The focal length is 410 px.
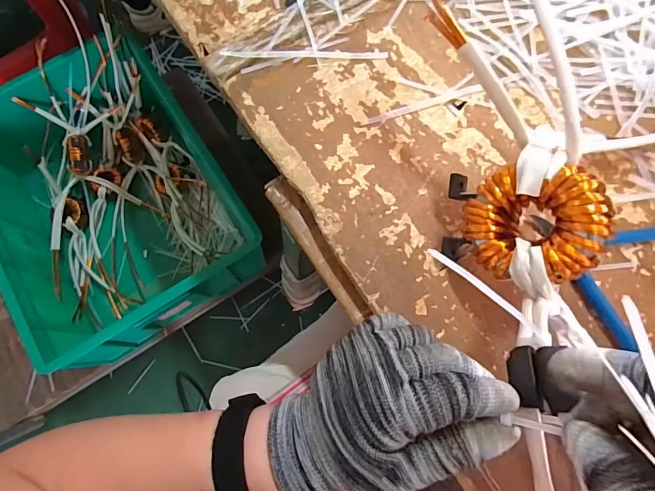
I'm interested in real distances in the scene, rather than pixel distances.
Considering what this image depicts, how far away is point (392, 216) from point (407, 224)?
1.2 cm

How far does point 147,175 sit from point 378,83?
2.383 ft

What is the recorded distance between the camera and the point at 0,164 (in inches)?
32.57

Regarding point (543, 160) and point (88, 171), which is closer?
point (543, 160)

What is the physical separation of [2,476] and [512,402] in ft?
0.997

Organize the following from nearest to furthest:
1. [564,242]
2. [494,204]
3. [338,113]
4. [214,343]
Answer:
[564,242]
[494,204]
[338,113]
[214,343]

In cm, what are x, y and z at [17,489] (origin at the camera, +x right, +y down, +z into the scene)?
(-19.2, 15.2, 23.2)

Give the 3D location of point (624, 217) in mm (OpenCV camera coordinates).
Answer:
(222, -21, 338)

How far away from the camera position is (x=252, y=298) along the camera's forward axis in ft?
3.308

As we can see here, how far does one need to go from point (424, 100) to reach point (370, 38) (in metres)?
0.074

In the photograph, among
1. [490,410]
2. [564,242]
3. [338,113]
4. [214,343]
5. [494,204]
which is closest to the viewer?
[490,410]

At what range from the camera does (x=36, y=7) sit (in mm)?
904

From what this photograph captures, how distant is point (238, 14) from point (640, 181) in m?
0.351

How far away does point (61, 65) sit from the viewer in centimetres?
73.4

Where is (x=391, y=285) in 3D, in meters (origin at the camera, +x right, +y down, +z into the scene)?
(0.046, 0.029, 0.309)

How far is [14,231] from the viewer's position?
0.711 m

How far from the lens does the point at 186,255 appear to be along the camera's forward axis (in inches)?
34.33

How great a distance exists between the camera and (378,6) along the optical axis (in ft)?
1.205

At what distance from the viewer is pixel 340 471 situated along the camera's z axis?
21.4 cm

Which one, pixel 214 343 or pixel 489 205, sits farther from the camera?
pixel 214 343

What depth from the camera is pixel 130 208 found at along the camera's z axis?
34.73 inches

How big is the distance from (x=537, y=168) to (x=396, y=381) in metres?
0.152

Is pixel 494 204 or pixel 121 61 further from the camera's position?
pixel 121 61
